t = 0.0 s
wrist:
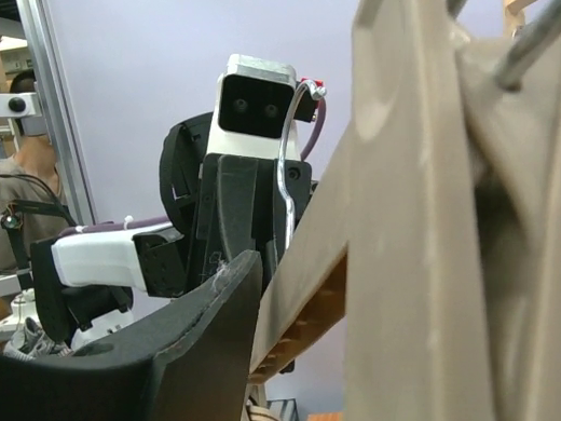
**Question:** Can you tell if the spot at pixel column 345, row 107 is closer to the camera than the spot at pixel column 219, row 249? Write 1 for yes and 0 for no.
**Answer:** 0

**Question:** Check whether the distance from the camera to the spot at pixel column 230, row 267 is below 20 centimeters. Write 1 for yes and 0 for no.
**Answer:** 1

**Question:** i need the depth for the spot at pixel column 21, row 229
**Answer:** Roughly 79.0 centimeters.

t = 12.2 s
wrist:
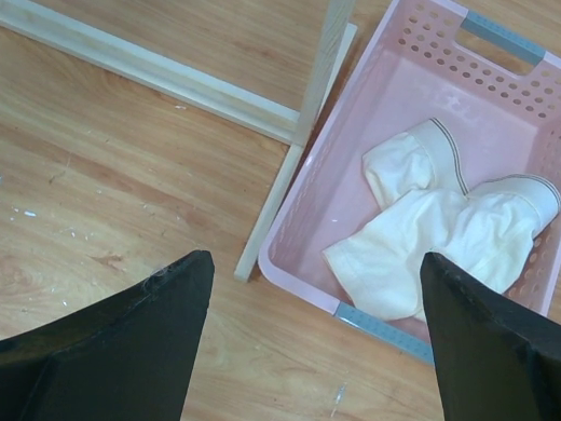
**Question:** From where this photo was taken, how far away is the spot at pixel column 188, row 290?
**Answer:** 13.0 centimeters or so.

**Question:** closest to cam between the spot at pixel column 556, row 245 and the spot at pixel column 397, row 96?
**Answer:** The spot at pixel column 556, row 245 is closer.

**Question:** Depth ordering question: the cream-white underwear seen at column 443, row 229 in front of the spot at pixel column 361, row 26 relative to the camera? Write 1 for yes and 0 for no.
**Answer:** 1

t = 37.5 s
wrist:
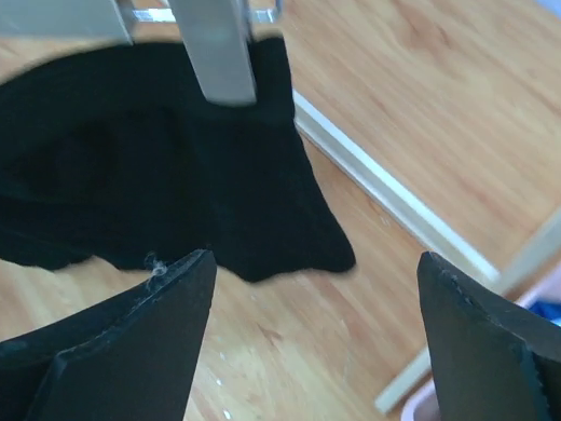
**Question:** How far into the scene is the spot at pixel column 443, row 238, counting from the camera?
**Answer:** Its depth is about 37.7 centimeters.

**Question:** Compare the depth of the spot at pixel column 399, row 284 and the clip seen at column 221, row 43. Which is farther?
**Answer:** the spot at pixel column 399, row 284

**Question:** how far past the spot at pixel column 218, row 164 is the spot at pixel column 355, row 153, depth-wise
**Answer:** 20.6 centimeters farther.

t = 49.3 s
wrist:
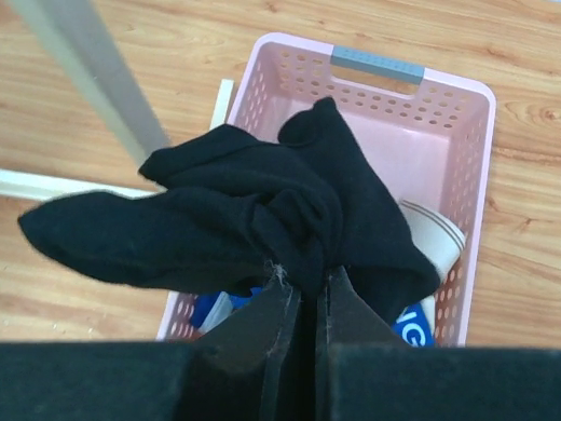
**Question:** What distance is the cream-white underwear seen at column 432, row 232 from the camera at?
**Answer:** The camera is 34.3 centimeters from the cream-white underwear seen at column 432, row 232.

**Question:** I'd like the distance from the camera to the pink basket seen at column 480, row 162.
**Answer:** It's about 35.5 centimeters away.

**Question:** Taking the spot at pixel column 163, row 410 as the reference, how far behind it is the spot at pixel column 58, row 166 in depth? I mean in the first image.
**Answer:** 75.4 centimeters more distance.

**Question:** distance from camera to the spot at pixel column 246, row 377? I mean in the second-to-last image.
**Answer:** Approximately 39.1 centimeters.

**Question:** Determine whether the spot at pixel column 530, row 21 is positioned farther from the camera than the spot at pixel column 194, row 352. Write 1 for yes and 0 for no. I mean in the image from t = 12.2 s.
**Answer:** 1

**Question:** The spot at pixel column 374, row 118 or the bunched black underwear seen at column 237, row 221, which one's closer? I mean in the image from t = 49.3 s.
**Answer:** It's the bunched black underwear seen at column 237, row 221.

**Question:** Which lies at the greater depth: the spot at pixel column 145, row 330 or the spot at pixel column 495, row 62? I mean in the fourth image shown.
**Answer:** I'd go with the spot at pixel column 495, row 62.

